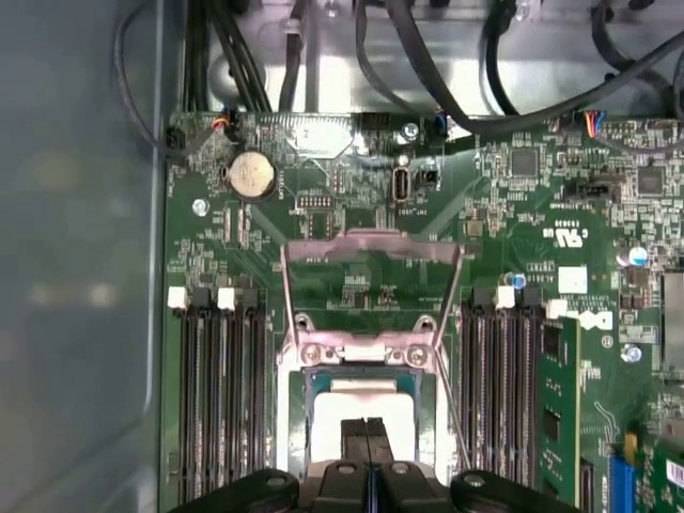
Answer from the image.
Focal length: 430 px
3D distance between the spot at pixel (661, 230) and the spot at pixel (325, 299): 0.156 meters
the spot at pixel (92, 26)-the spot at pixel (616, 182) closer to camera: the spot at pixel (92, 26)
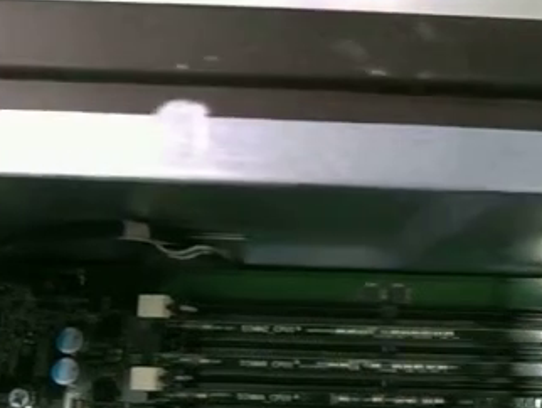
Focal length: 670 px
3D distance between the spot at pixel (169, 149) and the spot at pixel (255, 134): 0.009 meters
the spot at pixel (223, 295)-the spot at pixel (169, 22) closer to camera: the spot at pixel (169, 22)
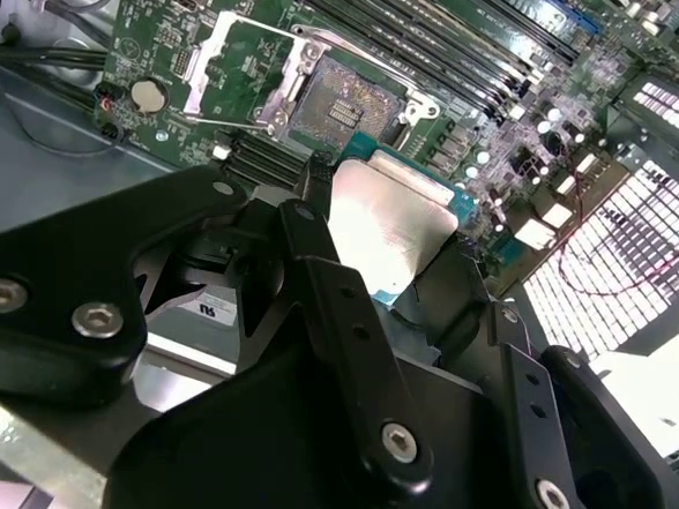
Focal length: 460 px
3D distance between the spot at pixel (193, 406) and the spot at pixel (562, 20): 0.284 meters
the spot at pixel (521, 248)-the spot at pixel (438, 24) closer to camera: the spot at pixel (438, 24)
